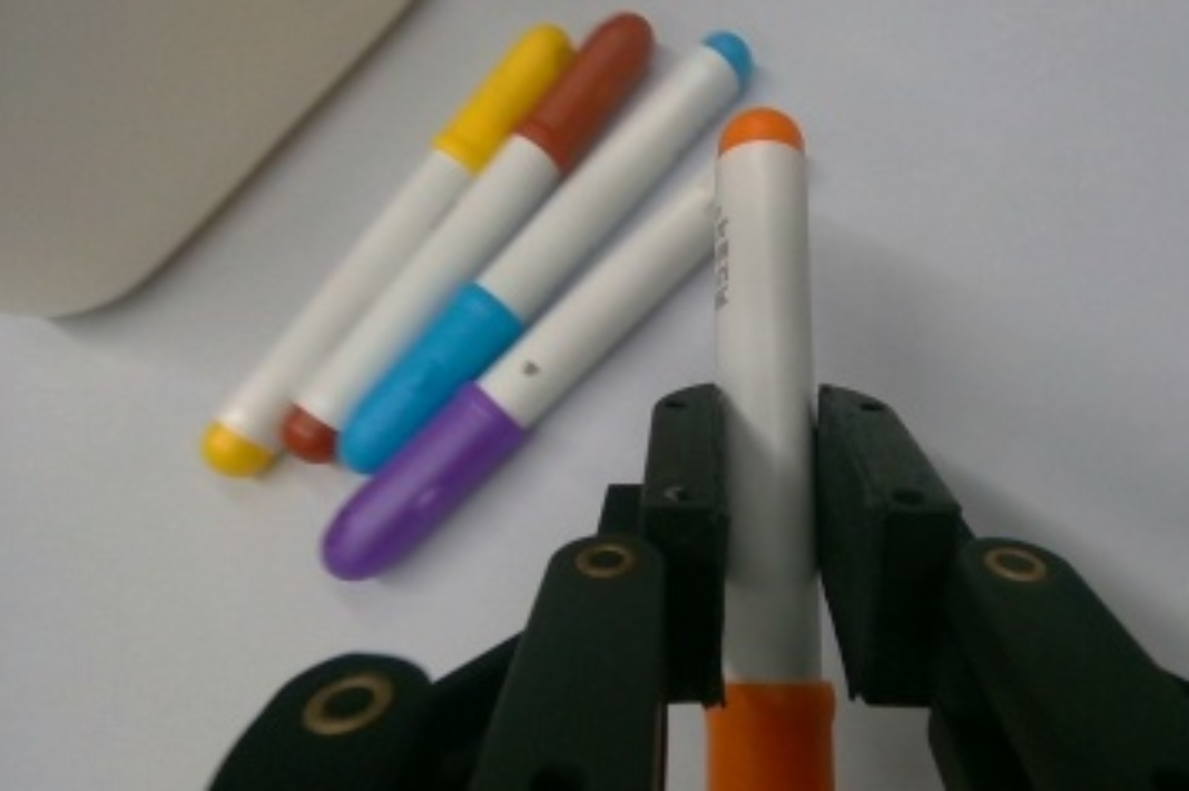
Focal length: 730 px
Which side of centre, right or left, is the only one the yellow marker seen at x=245, y=432 is present in?
Options: right | left
=> left
If a finger tracing straight across the picture must touch the blue marker seen at x=489, y=312 before the yellow marker seen at x=245, y=432, does it start from the right or left?
Options: left | right
=> right
Cropping slivers off the image's lower edge, which object is lost sooner, the yellow marker seen at x=245, y=432 or the blue marker seen at x=489, y=312?
Options: the yellow marker | the blue marker
=> the yellow marker
Turn the image upside down: which of the blue marker seen at x=489, y=312 or the yellow marker seen at x=245, y=432 would now appear lower?
Options: the blue marker | the yellow marker
=> the blue marker
